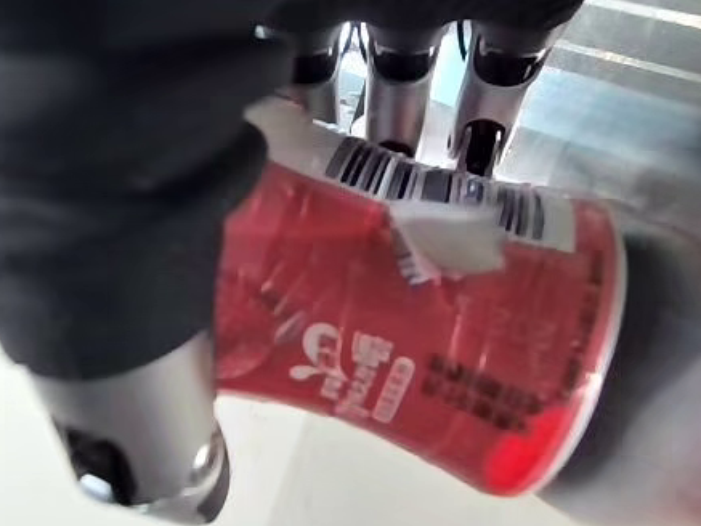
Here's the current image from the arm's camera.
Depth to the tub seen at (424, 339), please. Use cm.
It's 11 centimeters away.

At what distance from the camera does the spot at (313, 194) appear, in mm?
The spot at (313, 194) sits about 111 millimeters away.

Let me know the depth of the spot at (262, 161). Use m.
0.07 meters or so.

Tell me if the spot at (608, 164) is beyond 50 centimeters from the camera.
no

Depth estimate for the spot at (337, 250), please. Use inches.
Depth: 4 inches.

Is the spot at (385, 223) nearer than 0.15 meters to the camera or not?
yes

